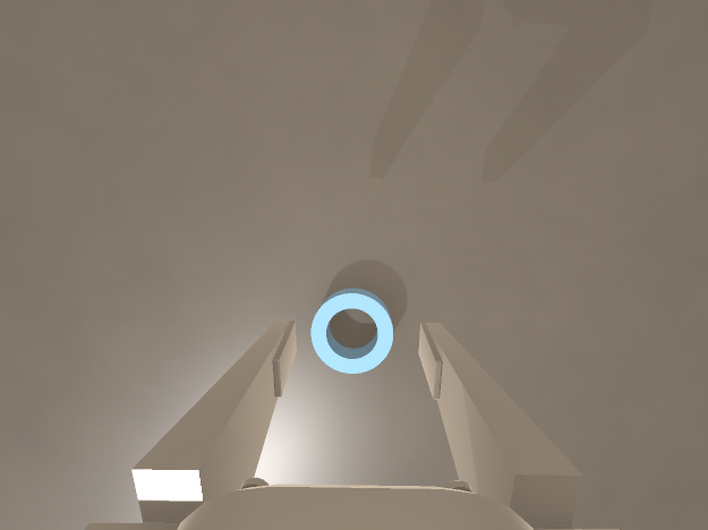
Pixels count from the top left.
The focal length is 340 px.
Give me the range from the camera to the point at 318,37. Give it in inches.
8.3 in
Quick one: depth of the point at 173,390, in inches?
9.5 in
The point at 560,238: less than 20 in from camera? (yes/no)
yes
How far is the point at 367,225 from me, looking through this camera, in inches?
8.8 in
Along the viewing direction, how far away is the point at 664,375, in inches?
8.8 in
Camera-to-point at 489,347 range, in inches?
8.9 in
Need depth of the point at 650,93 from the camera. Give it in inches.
8.1 in
